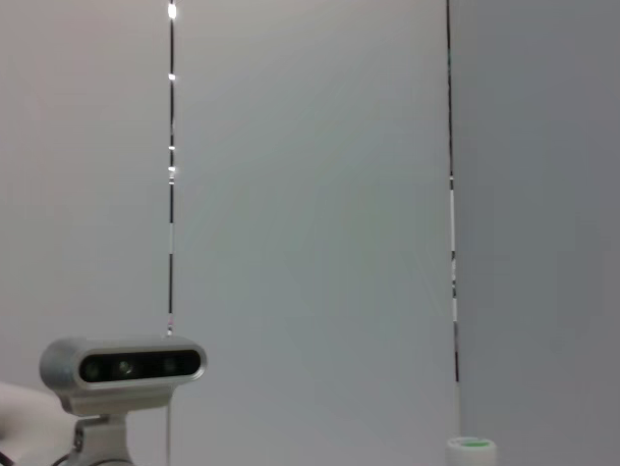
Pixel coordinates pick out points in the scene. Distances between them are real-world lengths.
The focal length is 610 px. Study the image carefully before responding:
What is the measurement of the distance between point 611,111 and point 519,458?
1.350 ft

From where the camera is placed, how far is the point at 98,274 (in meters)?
0.771

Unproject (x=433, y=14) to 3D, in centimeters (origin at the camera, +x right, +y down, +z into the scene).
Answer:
(17.9, -31.7, 90.1)

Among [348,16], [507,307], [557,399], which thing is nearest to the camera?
[557,399]

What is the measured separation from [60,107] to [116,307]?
25.6 centimetres

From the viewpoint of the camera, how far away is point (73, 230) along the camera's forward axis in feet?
2.518

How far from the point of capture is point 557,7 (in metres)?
0.676

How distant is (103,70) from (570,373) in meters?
0.657

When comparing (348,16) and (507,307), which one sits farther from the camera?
(348,16)

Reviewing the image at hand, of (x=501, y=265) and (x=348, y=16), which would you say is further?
(x=348, y=16)

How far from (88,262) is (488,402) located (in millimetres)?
538

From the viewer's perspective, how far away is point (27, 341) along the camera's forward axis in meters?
0.747

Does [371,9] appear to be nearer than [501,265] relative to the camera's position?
No

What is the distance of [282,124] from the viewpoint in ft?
2.753

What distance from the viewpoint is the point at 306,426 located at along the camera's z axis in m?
0.820

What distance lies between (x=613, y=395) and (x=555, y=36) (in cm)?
38.2

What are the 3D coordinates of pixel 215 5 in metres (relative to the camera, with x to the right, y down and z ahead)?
(-0.126, -0.302, 0.831)

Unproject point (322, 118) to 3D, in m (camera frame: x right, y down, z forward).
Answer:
(0.017, -0.158, 0.853)

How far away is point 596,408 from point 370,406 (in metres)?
0.309

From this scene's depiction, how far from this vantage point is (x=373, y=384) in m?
0.844

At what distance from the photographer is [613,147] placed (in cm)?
59.9

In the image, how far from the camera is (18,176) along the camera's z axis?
0.757 m

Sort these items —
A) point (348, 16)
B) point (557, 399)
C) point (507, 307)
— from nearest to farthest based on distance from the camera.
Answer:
point (557, 399), point (507, 307), point (348, 16)
